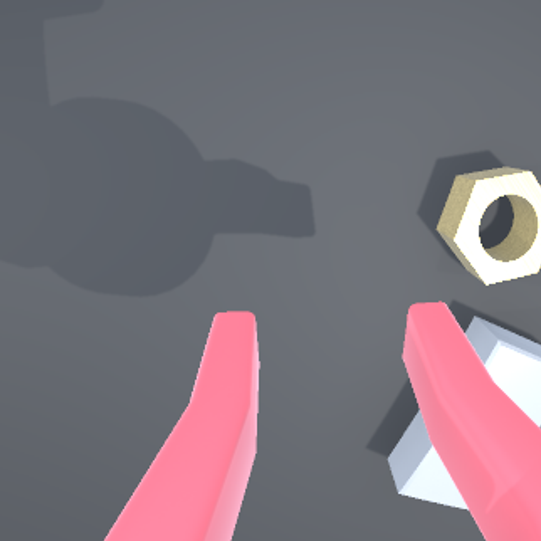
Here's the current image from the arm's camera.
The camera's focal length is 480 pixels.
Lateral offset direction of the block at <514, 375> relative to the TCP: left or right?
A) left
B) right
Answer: B)
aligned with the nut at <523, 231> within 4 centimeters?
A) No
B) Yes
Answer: A)
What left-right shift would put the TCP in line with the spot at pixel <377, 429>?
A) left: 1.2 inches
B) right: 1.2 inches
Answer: B)
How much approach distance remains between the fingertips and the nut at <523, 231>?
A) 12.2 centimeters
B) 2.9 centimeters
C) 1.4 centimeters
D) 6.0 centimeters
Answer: D)
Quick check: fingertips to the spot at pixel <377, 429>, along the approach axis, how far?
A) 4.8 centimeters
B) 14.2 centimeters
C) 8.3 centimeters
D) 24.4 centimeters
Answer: A)
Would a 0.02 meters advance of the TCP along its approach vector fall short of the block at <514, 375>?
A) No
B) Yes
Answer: B)
